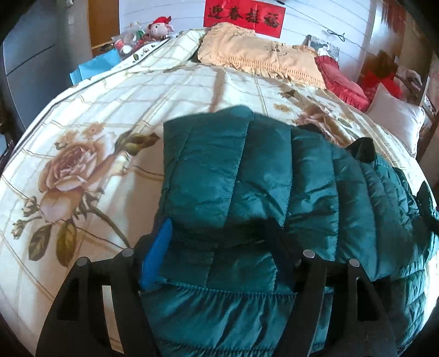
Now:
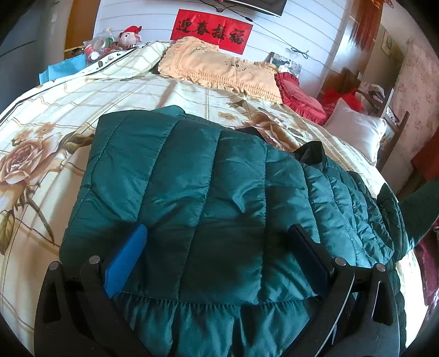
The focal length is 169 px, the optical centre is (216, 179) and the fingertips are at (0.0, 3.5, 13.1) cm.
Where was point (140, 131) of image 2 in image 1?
[217, 133]
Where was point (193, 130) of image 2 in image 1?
[270, 130]
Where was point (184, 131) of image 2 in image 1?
[263, 132]
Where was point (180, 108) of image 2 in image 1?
[247, 108]
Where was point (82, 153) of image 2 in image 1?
[147, 155]
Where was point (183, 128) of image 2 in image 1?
[262, 129]
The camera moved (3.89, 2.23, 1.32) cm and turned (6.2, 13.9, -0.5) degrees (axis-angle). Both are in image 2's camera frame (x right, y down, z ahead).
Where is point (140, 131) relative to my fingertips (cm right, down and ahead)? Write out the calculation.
Same point in image 1: (217, 133)
Lens distortion: too large to triangulate
Depth by eye ≈ 13.6 cm
Right of the camera ≈ -6.9 cm
Down from the camera ≈ -4.3 cm
From the fingertips = (right, down, depth) − fingertips = (-6.9, -4.3, 13.6) − (0.0, 3.5, 13.1) = (-6.9, -7.8, 0.5) cm
Between the fingers? no
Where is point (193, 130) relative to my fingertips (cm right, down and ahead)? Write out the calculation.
Same point in image 1: (270, 130)
Lens distortion: too large to triangulate
Depth by eye ≈ 14.9 cm
Right of the camera ≈ -2.2 cm
Down from the camera ≈ -4.5 cm
From the fingertips = (right, down, depth) − fingertips = (-2.2, -4.5, 14.9) − (0.0, 3.5, 13.1) = (-2.2, -8.0, 1.8) cm
Between the fingers? no
